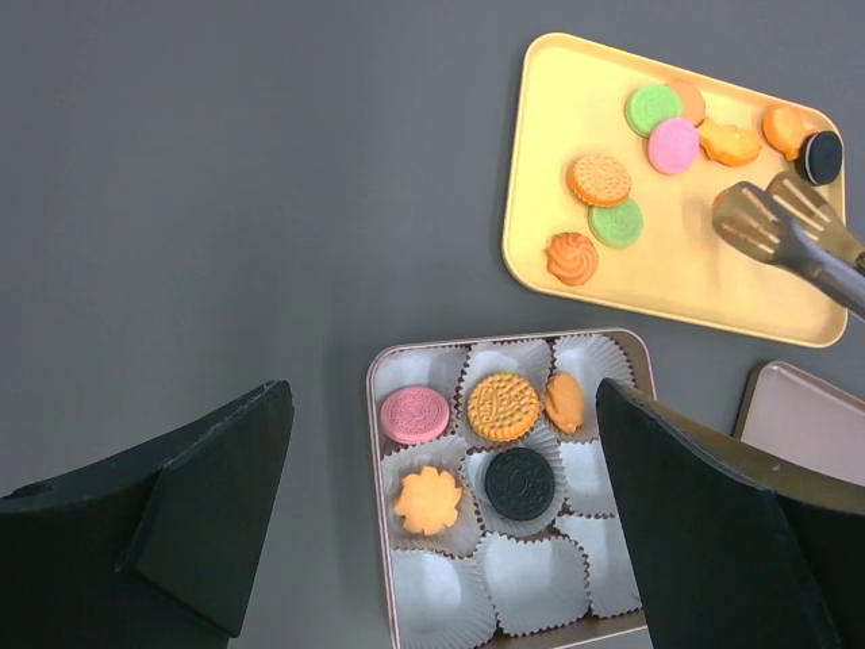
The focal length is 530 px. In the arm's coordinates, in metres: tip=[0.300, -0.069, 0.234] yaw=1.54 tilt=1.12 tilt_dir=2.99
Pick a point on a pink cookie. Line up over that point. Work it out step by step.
Pink cookie: pixel (673, 141)
Going straight down, the gripper lands at: (375, 425)
Gap right in the picture ≈ 0.236 m
Gap up in the picture ≈ 0.229 m
Picture right, in the arm's axes = (cos(yaw), sin(yaw)) = (cos(1.54), sin(1.54)) = (0.031, 1.000)
Picture up, in the arm's axes = (-sin(yaw), cos(yaw)) = (-1.000, 0.031)
Move = gap right × picture right + gap up × picture up = 0.236 × (0.031, 1.000) + 0.229 × (-1.000, 0.031) = (-0.222, 0.243) m
New position = tip + move = (0.300, -0.069) + (-0.222, 0.243) = (0.078, 0.174) m
Distance to move = √((-0.222)² + 0.243²) = 0.329 m
Lined up before moving (within 0.02 m)? 0.329 ≥ 0.02, so no
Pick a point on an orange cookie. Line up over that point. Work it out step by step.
Orange cookie: pixel (599, 179)
Going straight down, the gripper lands at: (375, 425)
Gap right in the picture ≈ 0.167 m
Gap up in the picture ≈ 0.187 m
Picture right, in the arm's axes = (cos(yaw), sin(yaw)) = (cos(1.54), sin(1.54)) = (0.031, 1.000)
Picture up, in the arm's axes = (-sin(yaw), cos(yaw)) = (-1.000, 0.031)
Move = gap right × picture right + gap up × picture up = 0.167 × (0.031, 1.000) + 0.187 × (-1.000, 0.031) = (-0.182, 0.173) m
New position = tip + move = (0.300, -0.069) + (-0.182, 0.173) = (0.118, 0.104) m
Distance to move = √((-0.182)² + 0.173²) = 0.251 m
Lined up before moving (within 0.02 m)? 0.251 ≥ 0.02, so no
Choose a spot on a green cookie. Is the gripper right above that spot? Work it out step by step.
Green cookie: pixel (616, 226)
Going straight down, the gripper lands at: (375, 425)
Gap right in the picture ≈ 0.184 m
Gap up in the picture ≈ 0.154 m
Picture right, in the arm's axes = (cos(yaw), sin(yaw)) = (cos(1.54), sin(1.54)) = (0.031, 1.000)
Picture up, in the arm's axes = (-sin(yaw), cos(yaw)) = (-1.000, 0.031)
Move = gap right × picture right + gap up × picture up = 0.184 × (0.031, 1.000) + 0.154 × (-1.000, 0.031) = (-0.148, 0.189) m
New position = tip + move = (0.300, -0.069) + (-0.148, 0.189) = (0.152, 0.120) m
Distance to move = √((-0.148)² + 0.189²) = 0.240 m
Lined up (within 0.02 m)? 0.240 ≥ 0.02, so no
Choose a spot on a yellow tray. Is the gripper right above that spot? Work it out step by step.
Yellow tray: pixel (680, 273)
Going straight down, the gripper lands at: (375, 425)
Gap right in the picture ≈ 0.243 m
Gap up in the picture ≈ 0.123 m
Picture right, in the arm's axes = (cos(yaw), sin(yaw)) = (cos(1.54), sin(1.54)) = (0.031, 1.000)
Picture up, in the arm's axes = (-sin(yaw), cos(yaw)) = (-1.000, 0.031)
Move = gap right × picture right + gap up × picture up = 0.243 × (0.031, 1.000) + 0.123 × (-1.000, 0.031) = (-0.115, 0.247) m
New position = tip + move = (0.300, -0.069) + (-0.115, 0.247) = (0.185, 0.178) m
Distance to move = √((-0.115)² + 0.247²) = 0.272 m
Lined up (within 0.02 m)? 0.272 ≥ 0.02, so no
